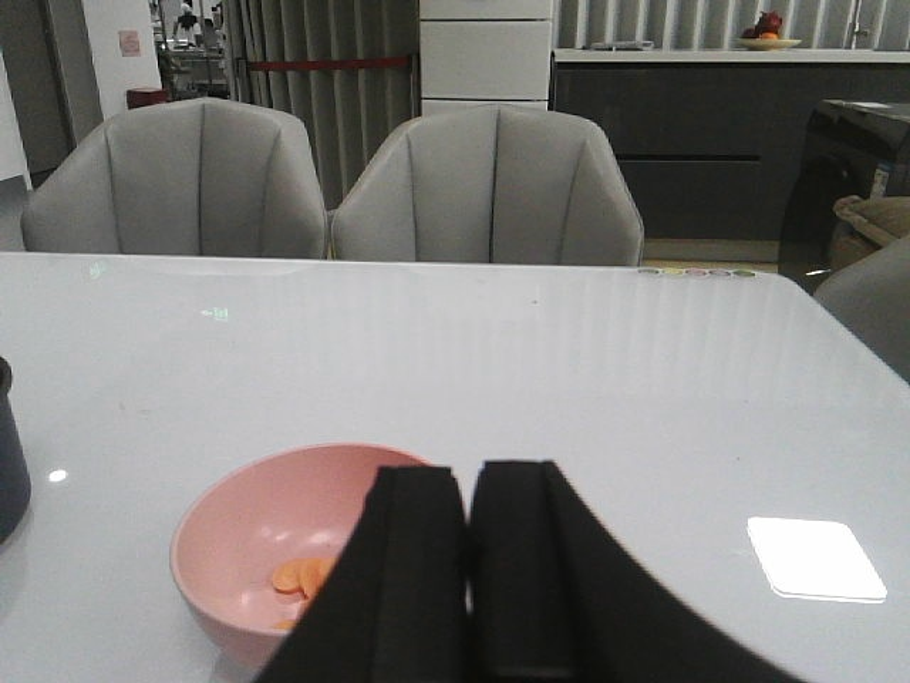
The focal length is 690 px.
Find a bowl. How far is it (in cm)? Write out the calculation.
Position in the image: (289, 505)
Edge pixels: (225, 477), (321, 555)
Apparent size = √((321 - 225)² + (555 - 477)²) = 124 px
True size ≈ 7.0 cm
Distance = focal length · true size / apparent size = 690 · 7.0 / 124 = 39.0 cm
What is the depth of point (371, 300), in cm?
81.0
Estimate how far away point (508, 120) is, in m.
1.267
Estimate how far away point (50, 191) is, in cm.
113.5
